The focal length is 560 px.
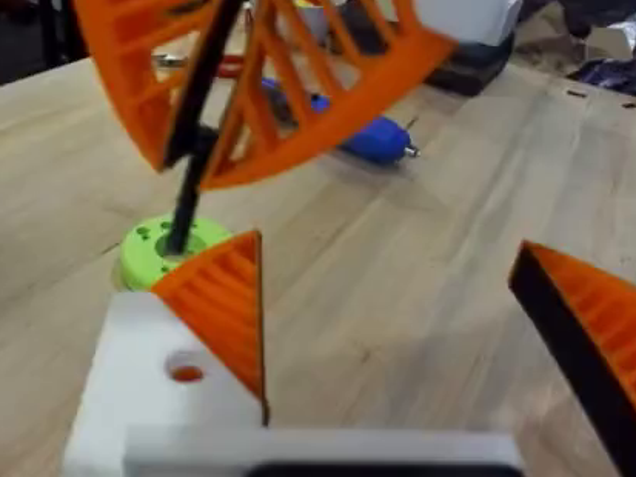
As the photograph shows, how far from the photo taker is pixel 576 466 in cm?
34.2

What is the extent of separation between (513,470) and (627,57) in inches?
47.70

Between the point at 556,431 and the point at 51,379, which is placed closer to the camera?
the point at 51,379

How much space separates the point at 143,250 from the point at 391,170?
292mm

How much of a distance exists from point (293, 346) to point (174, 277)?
259 millimetres

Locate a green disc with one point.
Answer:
(160, 248)

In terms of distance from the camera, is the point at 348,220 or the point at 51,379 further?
the point at 348,220

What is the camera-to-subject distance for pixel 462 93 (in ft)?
2.587

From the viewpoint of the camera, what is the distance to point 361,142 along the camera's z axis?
1.921 ft

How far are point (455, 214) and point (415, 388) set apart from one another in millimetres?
219

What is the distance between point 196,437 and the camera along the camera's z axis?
96 millimetres

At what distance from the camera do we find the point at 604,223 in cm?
56.6

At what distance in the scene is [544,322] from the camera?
0.153 m

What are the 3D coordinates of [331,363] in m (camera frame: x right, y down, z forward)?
(0.008, 0.082, 0.373)

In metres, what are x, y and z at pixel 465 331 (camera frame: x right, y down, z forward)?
(0.104, 0.067, 0.417)

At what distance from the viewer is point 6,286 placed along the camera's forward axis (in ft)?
1.249

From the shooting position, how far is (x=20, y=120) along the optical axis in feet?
1.878

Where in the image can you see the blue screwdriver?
[362,136]

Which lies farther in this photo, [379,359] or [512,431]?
[379,359]
